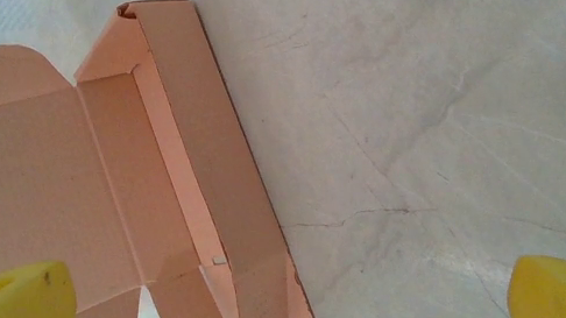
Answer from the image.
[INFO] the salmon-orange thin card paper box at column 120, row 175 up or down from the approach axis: down
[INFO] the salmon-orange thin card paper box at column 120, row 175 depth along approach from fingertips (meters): 0.18
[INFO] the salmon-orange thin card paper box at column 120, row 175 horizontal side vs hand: left
